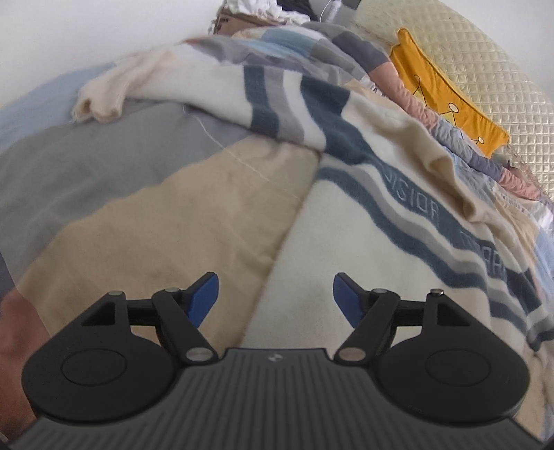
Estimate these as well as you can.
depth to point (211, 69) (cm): 35.4
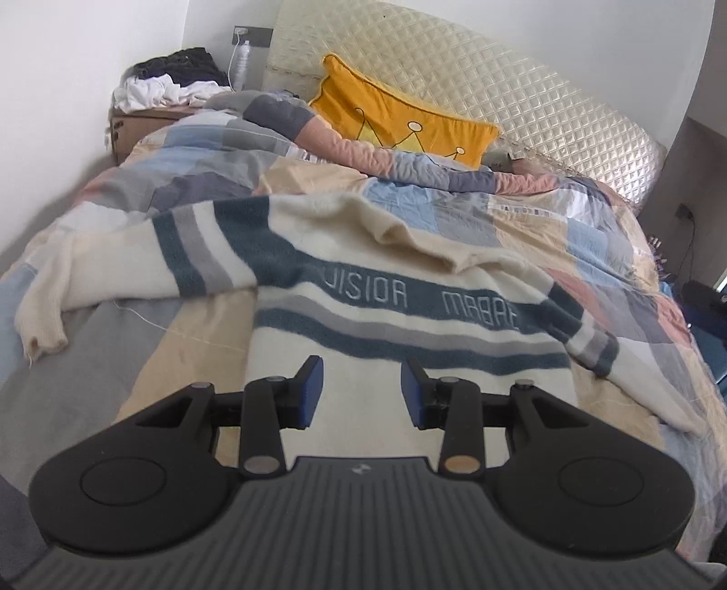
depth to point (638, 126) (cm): 103.5
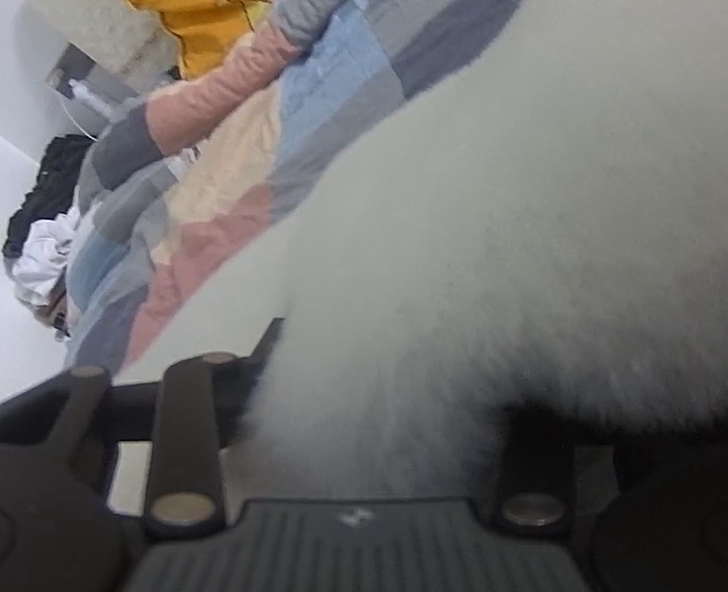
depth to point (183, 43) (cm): 105.2
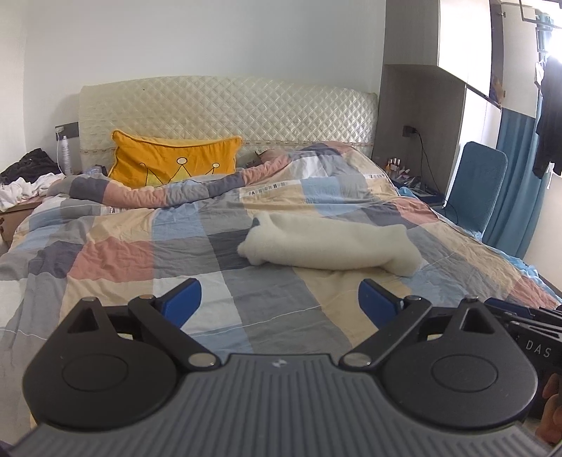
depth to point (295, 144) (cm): 152.4
